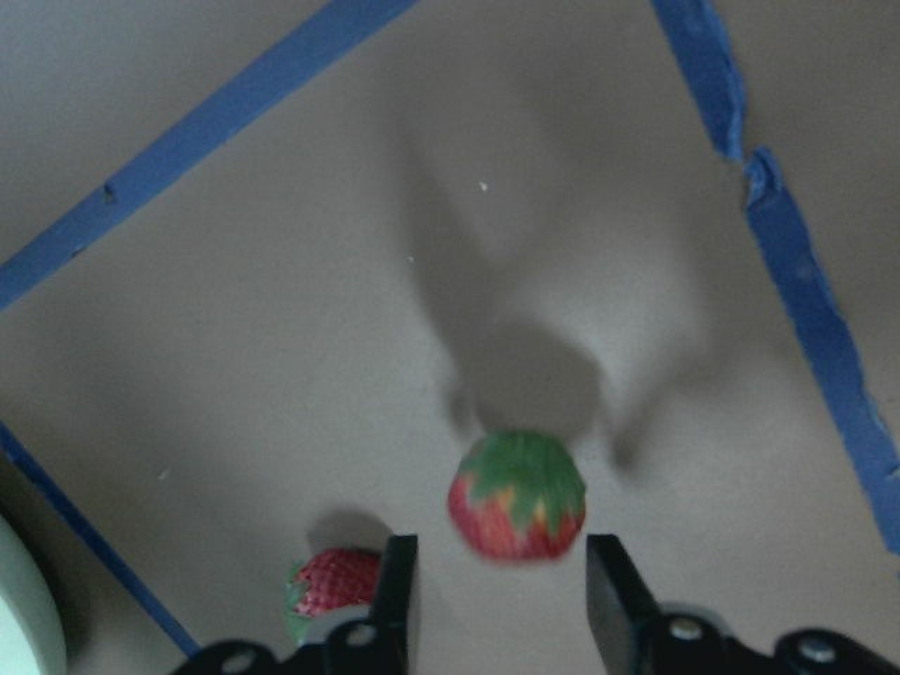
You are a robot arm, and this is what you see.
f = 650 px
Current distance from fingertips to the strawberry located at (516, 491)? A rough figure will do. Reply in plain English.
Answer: 27 millimeters, roughly.
